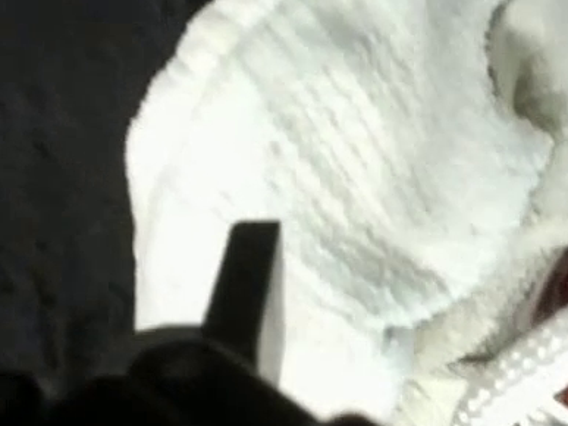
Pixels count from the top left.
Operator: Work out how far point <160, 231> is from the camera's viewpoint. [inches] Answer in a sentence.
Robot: I'd say 10.5 inches.
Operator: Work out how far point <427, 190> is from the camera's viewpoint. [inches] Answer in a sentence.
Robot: I'd say 9.1 inches.
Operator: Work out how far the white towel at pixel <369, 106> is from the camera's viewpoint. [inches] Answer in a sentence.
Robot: I'd say 9.1 inches.
